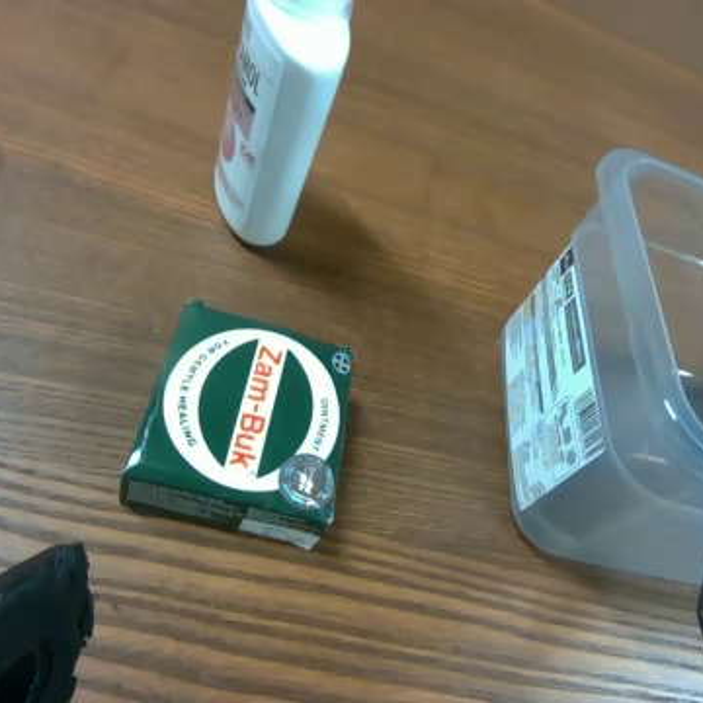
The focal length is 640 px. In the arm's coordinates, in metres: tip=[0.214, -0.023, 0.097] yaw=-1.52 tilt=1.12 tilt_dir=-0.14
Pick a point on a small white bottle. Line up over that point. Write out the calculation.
Small white bottle: pixel (266, 149)
Going straight down, the gripper lands at: (248, 682)
Gap right in the picture ≈ -0.028 m (measured parallel to the ground, though from here the point appears right of the landing spot)
Gap up in the picture ≈ 0.165 m
Picture right, in the arm's axes = (cos(yaw), sin(yaw)) = (cos(-1.52), sin(-1.52)) = (0.051, -0.999)
Picture up, in the arm's axes = (-sin(yaw), cos(yaw)) = (0.999, 0.051)
Move = gap right × picture right + gap up × picture up = -0.028 × (0.051, -0.999) + 0.165 × (0.999, 0.051) = (0.163, 0.036) m
New position = tip + move = (0.214, -0.023) + (0.163, 0.036) = (0.377, 0.013) m
Length of the move = √(0.163² + 0.036²) = 0.167 m
Lined up already (within 0.02 m)? 0.167 ≥ 0.02, so no
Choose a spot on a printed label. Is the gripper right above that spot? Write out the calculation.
Printed label: pixel (551, 401)
Going straight down, the gripper lands at: (248, 682)
Gap right in the picture ≈ 0.087 m
Gap up in the picture ≈ 0.090 m
Picture right, in the arm's axes = (cos(yaw), sin(yaw)) = (cos(-1.52), sin(-1.52)) = (0.051, -0.999)
Picture up, in the arm's axes = (-sin(yaw), cos(yaw)) = (0.999, 0.051)
Move = gap right × picture right + gap up × picture up = 0.087 × (0.051, -0.999) + 0.090 × (0.999, 0.051) = (0.094, -0.082) m
New position = tip + move = (0.214, -0.023) + (0.094, -0.082) = (0.308, -0.105) m
Length of the move = √(0.094² + (-0.082)²) = 0.125 m
Lined up (within 0.02 m)? 0.125 ≥ 0.02, so no
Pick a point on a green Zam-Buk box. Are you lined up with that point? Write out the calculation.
Green Zam-Buk box: pixel (235, 459)
Going straight down, the gripper lands at: (248, 682)
Gap right in the picture ≈ -0.016 m
Gap up in the picture ≈ 0.056 m
Picture right, in the arm's axes = (cos(yaw), sin(yaw)) = (cos(-1.52), sin(-1.52)) = (0.051, -0.999)
Picture up, in the arm's axes = (-sin(yaw), cos(yaw)) = (0.999, 0.051)
Move = gap right × picture right + gap up × picture up = -0.016 × (0.051, -0.999) + 0.056 × (0.999, 0.051) = (0.055, 0.019) m
New position = tip + move = (0.214, -0.023) + (0.055, 0.019) = (0.269, -0.004) m
Length of the move = √(0.055² + 0.019²) = 0.058 m
Lined up (within 0.02 m)? 0.058 ≥ 0.02, so no
